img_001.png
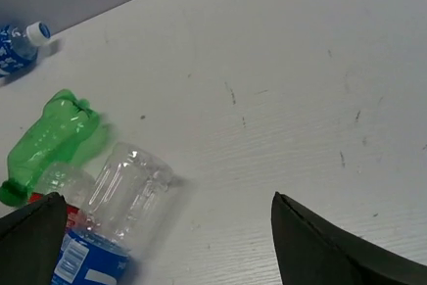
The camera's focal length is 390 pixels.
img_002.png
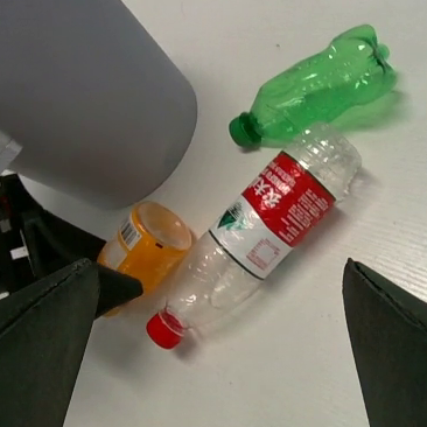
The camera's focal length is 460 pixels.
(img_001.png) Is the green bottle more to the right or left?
Left.
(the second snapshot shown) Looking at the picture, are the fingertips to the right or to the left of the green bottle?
Left.
